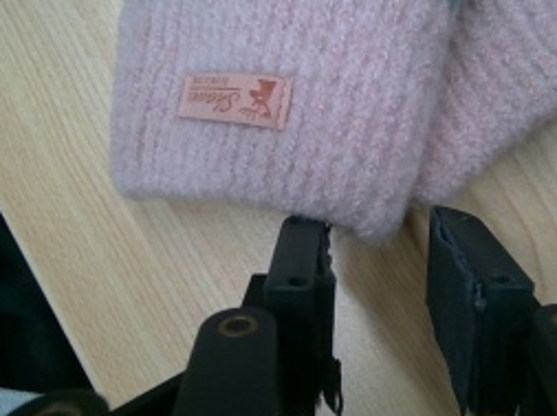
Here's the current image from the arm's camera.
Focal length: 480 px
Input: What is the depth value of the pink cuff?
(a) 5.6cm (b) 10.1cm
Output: b
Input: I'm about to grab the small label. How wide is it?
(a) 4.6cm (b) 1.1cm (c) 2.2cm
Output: b
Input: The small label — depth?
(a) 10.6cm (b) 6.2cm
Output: a
